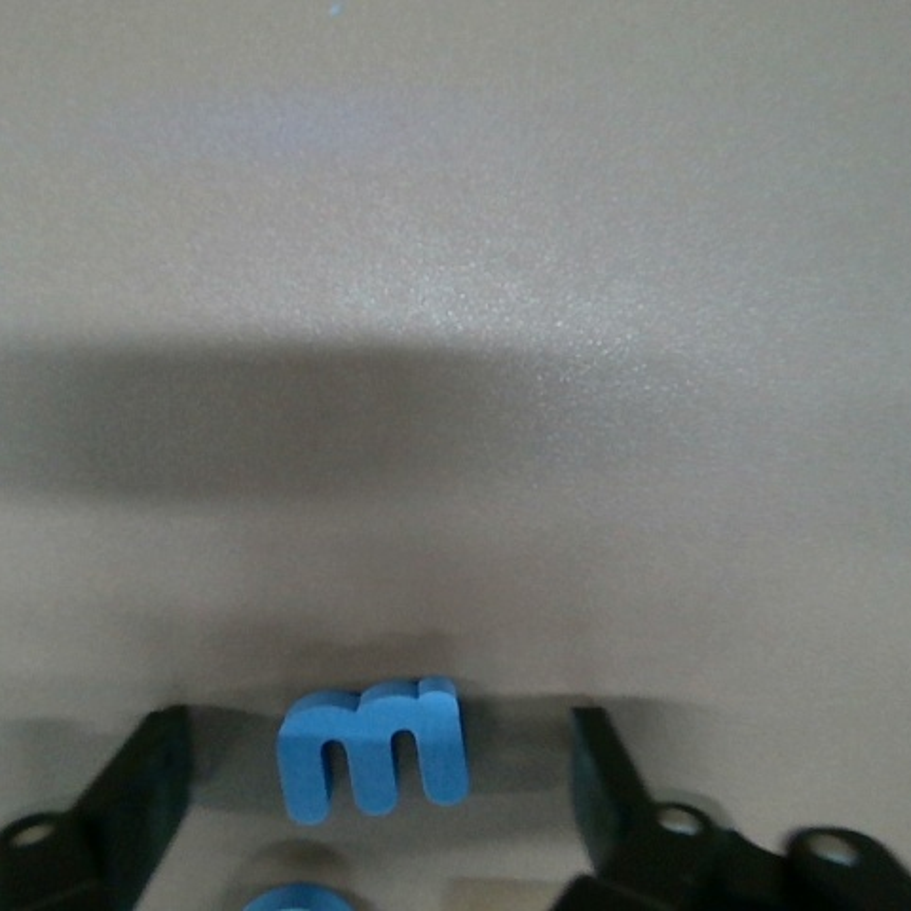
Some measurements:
jaws-to-small blue letter at (361, 722) translation = 0.2 cm left, 1.1 cm up, 2.1 cm back
